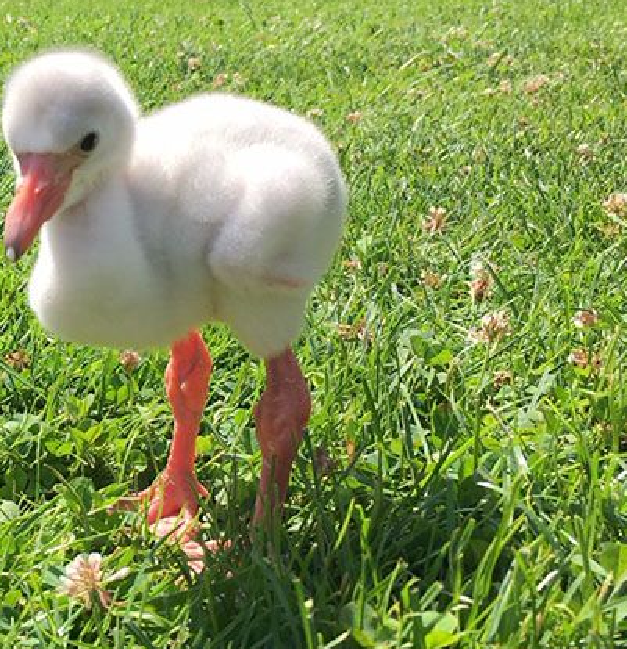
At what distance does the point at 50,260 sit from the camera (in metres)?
1.58

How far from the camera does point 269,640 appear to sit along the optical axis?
1.50 meters

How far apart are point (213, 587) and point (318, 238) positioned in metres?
0.56

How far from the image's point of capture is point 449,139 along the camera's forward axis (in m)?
3.82

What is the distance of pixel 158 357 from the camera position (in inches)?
92.7

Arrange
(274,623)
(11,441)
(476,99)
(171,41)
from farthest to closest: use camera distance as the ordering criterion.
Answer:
1. (171,41)
2. (476,99)
3. (11,441)
4. (274,623)

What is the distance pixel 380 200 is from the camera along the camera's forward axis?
316 cm

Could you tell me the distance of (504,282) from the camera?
263cm

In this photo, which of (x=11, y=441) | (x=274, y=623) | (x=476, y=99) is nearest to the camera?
(x=274, y=623)

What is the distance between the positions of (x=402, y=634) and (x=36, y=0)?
7.82 meters

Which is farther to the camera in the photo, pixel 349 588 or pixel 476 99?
pixel 476 99

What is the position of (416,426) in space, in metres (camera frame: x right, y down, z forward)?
(0.20, 0.20, 2.07)

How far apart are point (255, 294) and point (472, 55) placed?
4.18m

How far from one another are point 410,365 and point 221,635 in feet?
2.84

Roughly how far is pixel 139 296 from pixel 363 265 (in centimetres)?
126

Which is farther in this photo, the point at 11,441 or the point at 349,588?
the point at 11,441

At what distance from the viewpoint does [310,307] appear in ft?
8.25

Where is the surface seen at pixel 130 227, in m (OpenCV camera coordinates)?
(-0.27, -0.15, 1.55)

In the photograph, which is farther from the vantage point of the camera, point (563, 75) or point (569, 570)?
point (563, 75)

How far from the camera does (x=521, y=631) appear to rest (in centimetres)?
147

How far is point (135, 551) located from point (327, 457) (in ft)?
1.35

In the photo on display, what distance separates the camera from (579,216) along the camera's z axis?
9.85ft

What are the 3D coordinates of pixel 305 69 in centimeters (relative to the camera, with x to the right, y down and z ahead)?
(-4, -127, 516)
